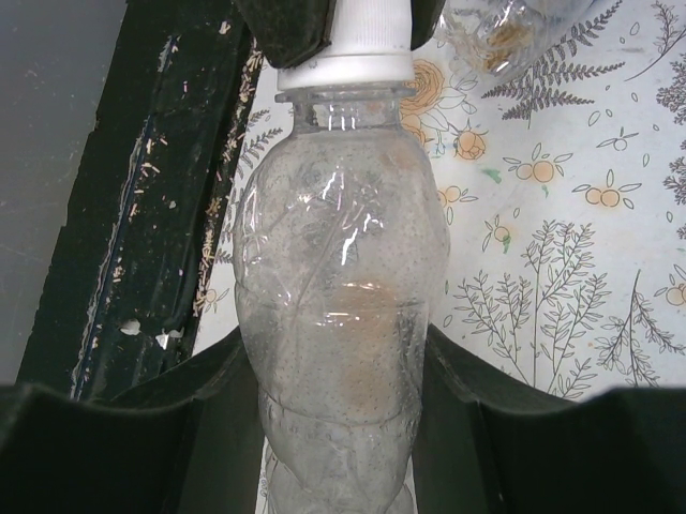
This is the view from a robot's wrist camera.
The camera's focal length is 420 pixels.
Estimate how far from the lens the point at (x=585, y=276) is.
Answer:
The depth is 218 mm.
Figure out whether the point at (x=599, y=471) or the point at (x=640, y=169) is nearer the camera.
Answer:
Pretty sure it's the point at (x=599, y=471).
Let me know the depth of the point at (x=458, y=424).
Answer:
Somewhere near 72 mm.
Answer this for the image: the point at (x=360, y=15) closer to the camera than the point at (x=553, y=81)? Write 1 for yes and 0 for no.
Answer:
1
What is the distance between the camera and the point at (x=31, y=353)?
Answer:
Depth: 307 mm.
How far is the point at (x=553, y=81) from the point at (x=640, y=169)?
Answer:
I get 71 mm.
